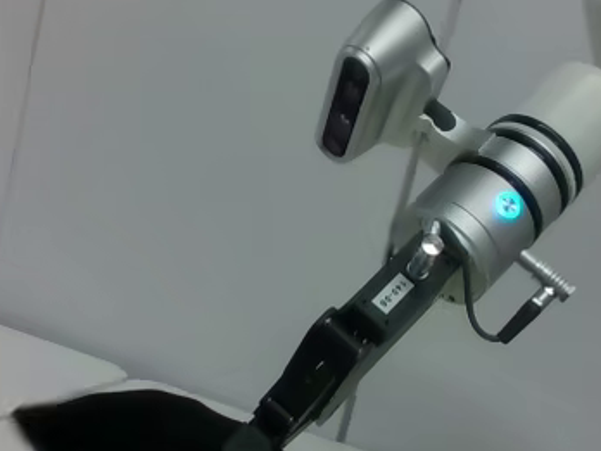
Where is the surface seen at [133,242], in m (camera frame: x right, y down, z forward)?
(-0.148, 0.015, 0.930)

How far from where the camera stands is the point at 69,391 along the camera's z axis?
0.821m

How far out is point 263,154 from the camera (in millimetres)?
892

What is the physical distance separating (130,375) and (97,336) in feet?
0.158

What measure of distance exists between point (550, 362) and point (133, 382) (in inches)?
13.51

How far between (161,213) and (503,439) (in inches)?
13.60

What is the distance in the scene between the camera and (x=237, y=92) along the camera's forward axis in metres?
0.896

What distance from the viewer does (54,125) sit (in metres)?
0.946

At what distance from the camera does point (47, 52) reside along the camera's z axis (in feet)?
3.099

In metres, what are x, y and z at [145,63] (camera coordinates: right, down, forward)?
(-0.134, -0.141, 0.919)

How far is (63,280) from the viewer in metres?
0.951

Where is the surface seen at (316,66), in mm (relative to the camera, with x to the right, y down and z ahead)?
(13, -130, 875)

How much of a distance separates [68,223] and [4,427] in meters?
0.280

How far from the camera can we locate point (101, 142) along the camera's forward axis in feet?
3.066

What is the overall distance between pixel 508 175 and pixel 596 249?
0.330m

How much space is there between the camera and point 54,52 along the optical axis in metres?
0.943

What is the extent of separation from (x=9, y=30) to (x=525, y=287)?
1.666ft

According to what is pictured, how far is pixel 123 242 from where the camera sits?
3.058ft
